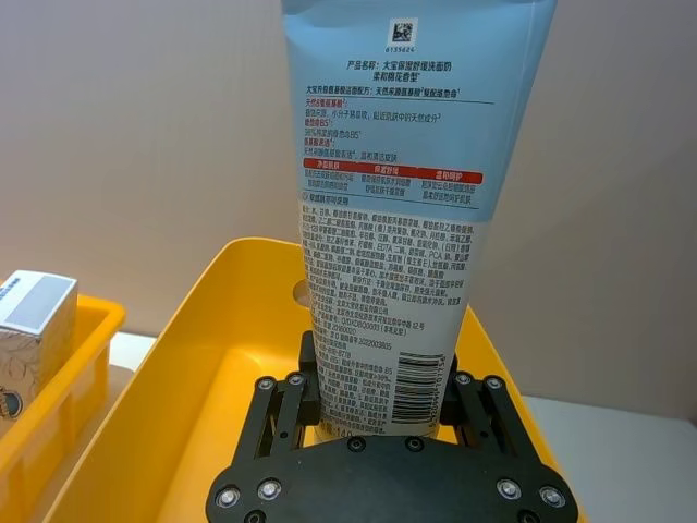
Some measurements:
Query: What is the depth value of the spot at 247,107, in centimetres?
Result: 32.6 centimetres
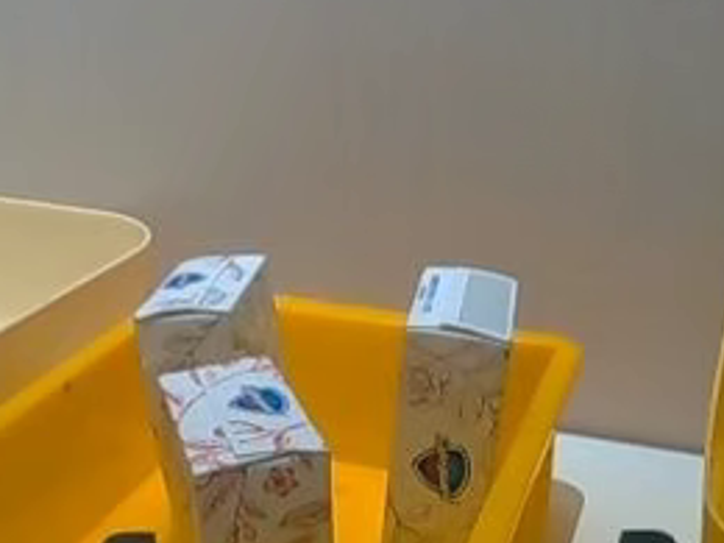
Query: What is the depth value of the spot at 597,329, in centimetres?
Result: 50.1 centimetres
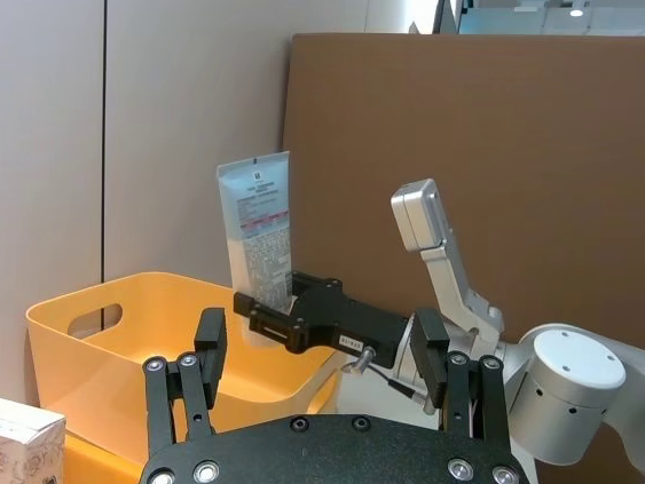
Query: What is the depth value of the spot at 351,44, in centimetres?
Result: 80.9 centimetres
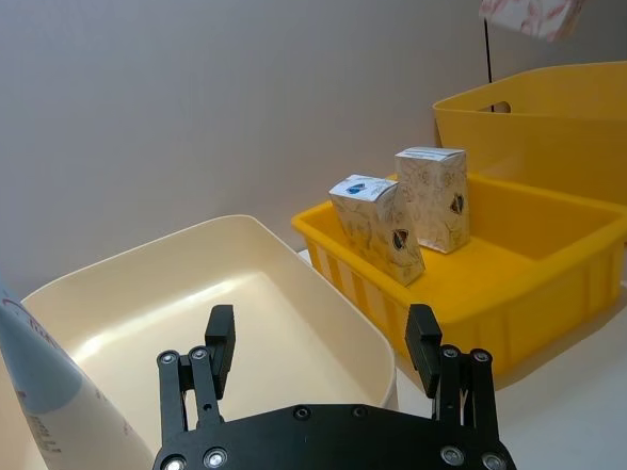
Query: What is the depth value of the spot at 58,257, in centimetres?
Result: 42.5 centimetres
